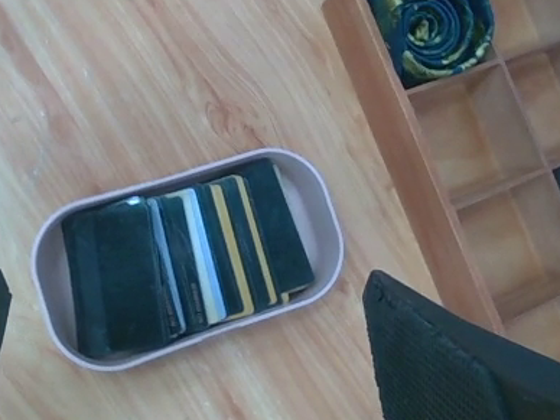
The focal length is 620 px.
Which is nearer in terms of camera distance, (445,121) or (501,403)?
(501,403)

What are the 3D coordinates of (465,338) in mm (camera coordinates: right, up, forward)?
(29, -20, 103)

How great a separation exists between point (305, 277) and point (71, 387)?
163mm

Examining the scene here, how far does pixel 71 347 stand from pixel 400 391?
11.42 inches

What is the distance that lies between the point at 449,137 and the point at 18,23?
0.32 metres

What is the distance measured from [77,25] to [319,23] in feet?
0.58

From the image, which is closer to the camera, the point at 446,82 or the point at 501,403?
the point at 501,403

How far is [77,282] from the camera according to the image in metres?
0.36

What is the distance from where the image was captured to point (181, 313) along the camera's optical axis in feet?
1.23

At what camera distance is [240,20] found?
45.0 cm

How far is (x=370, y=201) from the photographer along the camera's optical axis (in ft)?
1.52

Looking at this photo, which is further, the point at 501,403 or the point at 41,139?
the point at 41,139

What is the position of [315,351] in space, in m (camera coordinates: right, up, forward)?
(0.023, -0.097, 0.434)

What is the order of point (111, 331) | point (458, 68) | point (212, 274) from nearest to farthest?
point (111, 331)
point (212, 274)
point (458, 68)

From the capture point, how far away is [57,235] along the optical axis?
368 mm

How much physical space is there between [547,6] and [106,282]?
1.305ft

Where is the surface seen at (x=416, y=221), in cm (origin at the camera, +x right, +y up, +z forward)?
(9.6, -0.8, 46.3)

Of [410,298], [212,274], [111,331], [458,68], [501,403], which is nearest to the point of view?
[501,403]

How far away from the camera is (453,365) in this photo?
0.324 feet

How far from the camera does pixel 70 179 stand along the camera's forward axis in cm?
39.5

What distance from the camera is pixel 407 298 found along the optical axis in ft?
0.41

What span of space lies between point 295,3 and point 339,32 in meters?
0.04

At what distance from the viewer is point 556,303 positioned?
1.468ft
